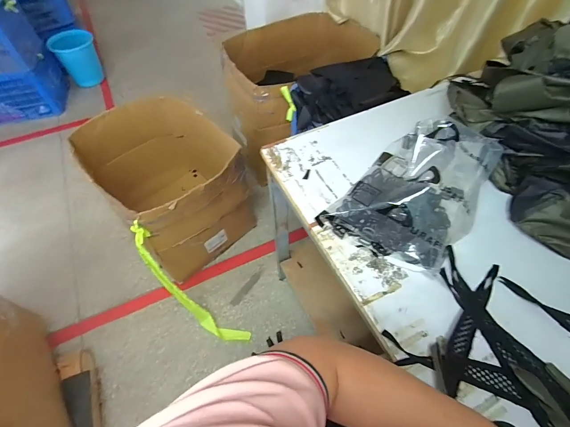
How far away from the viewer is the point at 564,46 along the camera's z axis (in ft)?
1.719

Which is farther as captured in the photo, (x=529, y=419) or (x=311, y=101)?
(x=311, y=101)

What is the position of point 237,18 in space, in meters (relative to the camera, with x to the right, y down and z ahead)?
(-0.381, -1.549, 2.450)

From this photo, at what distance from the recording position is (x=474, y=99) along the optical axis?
0.726m

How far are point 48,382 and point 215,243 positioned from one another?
0.676 m

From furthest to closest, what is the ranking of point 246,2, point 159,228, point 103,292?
1. point 246,2
2. point 103,292
3. point 159,228

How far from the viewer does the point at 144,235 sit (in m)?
1.005

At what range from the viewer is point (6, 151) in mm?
1890

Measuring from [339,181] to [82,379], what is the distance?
1.066m

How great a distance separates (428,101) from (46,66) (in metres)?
2.316

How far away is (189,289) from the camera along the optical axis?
134.0 centimetres

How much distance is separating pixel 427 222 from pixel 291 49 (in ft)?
4.415

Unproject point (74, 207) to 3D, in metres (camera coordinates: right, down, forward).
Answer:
(-1.029, -0.029, 1.507)

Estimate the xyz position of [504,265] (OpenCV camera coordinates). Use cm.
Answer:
(47.1, 11.1, 66.1)

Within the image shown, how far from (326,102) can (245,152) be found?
55.9 centimetres

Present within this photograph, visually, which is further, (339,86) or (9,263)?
(9,263)

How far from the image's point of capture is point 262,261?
1405 millimetres

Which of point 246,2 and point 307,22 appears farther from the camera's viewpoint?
point 246,2

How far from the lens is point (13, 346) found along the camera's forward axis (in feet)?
2.688

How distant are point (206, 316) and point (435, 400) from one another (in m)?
1.043

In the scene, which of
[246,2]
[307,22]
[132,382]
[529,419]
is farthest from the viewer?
[246,2]

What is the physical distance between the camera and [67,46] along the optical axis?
195.5 cm

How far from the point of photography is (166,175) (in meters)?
1.576
